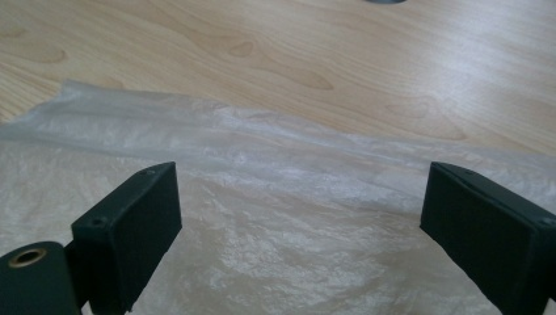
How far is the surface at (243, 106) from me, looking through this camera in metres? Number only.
0.146

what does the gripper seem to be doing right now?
hovering open over some thin plastic

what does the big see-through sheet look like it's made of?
it looks like thin, crinkly plastic.

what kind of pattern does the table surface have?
it has a light wood grain pattern with wavy lines.

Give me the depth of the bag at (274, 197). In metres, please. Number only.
0.122

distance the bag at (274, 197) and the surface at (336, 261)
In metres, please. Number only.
0.035

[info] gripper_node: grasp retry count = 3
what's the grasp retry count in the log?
3 retries

